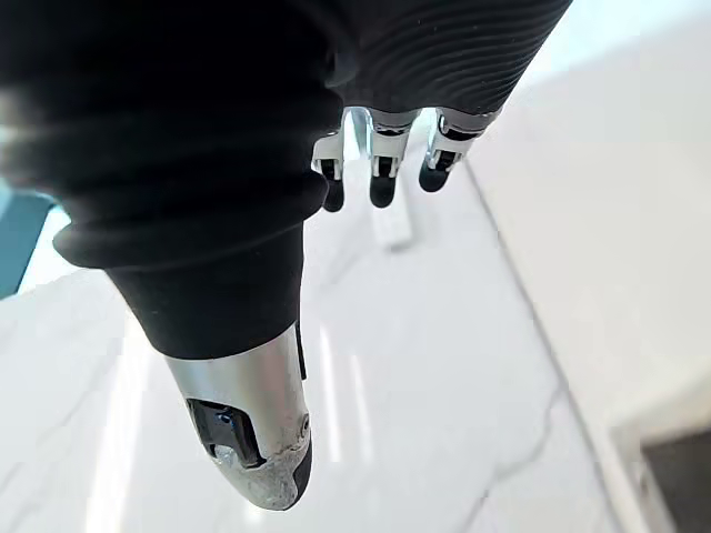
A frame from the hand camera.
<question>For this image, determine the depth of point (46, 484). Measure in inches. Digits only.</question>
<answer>24.5</answer>
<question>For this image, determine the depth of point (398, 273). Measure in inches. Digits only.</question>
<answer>23.5</answer>
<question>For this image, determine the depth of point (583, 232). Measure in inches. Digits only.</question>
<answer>19.5</answer>
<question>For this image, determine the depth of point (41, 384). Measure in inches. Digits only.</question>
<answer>29.7</answer>
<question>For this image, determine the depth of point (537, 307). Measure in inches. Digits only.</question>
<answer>19.0</answer>
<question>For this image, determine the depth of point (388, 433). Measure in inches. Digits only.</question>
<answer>19.4</answer>
